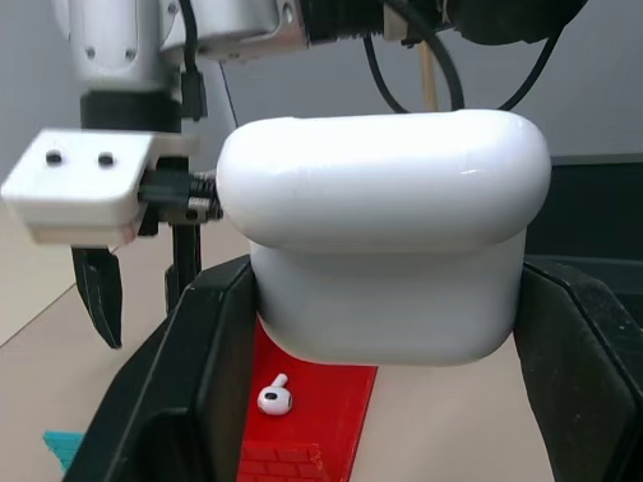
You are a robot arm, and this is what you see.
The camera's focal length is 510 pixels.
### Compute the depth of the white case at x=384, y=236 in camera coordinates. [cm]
Looks like 7.5 cm.

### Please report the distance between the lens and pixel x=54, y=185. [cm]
The depth is 19.1 cm.

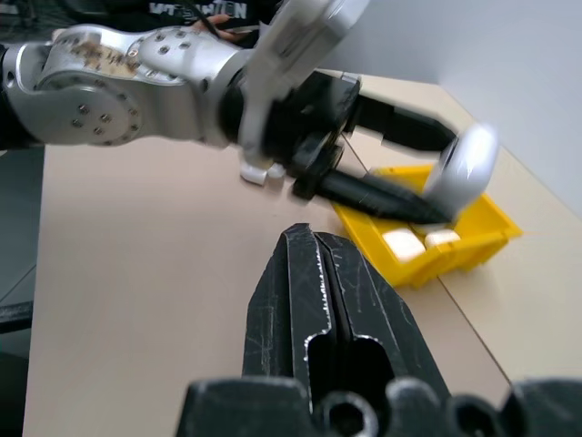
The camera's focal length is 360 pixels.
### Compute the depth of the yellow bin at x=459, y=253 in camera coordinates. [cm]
Looks like 35.9 cm.

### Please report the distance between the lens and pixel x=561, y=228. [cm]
The depth is 56.8 cm.

